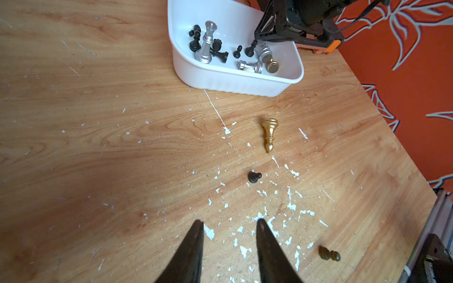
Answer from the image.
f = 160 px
Q1. Compare the gold bishop at (269, 134) and the small black pawn at (253, 176): which one is closer to the gripper's fingertips?
A1. small black pawn

Q2. Horizontally, does moving the gripper right lead away from the dark pawn at (330, 255)?
A2. nope

Q3. If the dark pawn at (330, 255) were slid to the gold bishop at (269, 134), which way would it move in the image, down or up?
A3. up

